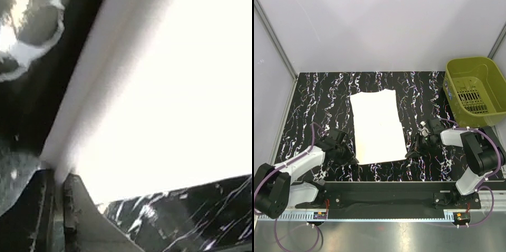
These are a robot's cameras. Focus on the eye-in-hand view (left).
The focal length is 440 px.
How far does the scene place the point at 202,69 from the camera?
14.1 cm

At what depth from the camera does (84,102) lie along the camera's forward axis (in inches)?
5.16

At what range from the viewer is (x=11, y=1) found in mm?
106

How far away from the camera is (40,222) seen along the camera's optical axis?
10.2 centimetres

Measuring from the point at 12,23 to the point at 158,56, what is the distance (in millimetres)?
41

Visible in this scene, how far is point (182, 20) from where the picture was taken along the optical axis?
11.9 cm

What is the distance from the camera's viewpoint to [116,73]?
4.71 inches

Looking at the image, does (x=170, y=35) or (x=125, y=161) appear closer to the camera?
(x=170, y=35)

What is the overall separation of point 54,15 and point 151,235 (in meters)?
0.177

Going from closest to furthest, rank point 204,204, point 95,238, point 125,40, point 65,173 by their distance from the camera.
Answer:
point 95,238 → point 125,40 → point 65,173 → point 204,204

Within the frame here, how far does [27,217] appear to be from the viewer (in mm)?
102

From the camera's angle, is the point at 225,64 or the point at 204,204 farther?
the point at 204,204

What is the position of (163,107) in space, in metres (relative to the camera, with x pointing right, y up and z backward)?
(0.012, 0.006, -0.147)

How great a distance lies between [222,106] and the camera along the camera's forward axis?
168 mm

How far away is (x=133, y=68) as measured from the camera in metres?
0.121

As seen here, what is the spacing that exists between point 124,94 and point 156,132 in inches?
1.35

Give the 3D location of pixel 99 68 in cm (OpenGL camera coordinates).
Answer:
(-0.8, 1.6, -12.4)

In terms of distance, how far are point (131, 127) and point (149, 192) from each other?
0.252 ft

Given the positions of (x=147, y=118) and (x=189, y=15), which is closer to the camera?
(x=189, y=15)

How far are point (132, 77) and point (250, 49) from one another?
46 millimetres

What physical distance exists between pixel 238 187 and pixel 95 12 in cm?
19.1

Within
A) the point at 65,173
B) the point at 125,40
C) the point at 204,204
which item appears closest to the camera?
the point at 125,40

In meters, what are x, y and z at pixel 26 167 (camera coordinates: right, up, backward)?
(-0.036, -0.015, -0.153)
